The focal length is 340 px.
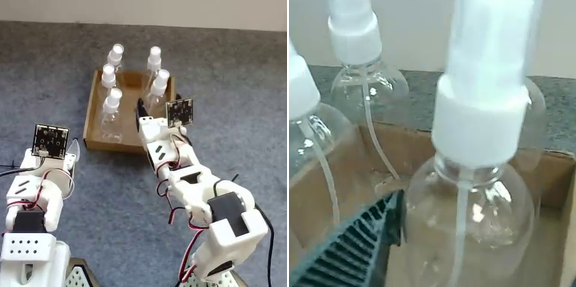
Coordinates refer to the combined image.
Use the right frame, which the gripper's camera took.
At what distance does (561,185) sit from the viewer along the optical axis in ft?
0.631

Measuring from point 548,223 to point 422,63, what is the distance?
9.59 inches

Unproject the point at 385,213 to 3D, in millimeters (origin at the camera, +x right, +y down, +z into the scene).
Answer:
(-14, 22, 106)

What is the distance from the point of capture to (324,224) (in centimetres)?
21.6

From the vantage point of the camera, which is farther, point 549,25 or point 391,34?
point 391,34

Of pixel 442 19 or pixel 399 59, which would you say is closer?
pixel 442 19

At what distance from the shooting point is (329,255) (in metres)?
0.092

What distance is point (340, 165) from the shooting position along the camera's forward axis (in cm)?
16.5

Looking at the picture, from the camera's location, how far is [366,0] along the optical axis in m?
0.143

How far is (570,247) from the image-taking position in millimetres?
141

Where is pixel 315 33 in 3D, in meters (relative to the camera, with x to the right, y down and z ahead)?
(-0.140, -0.133, 0.410)

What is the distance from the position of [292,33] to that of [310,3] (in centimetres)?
5.3

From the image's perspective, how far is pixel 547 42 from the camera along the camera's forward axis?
31.9 centimetres

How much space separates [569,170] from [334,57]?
1.084ft

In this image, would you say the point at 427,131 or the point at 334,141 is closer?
the point at 334,141

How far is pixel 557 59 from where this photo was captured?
0.326 m
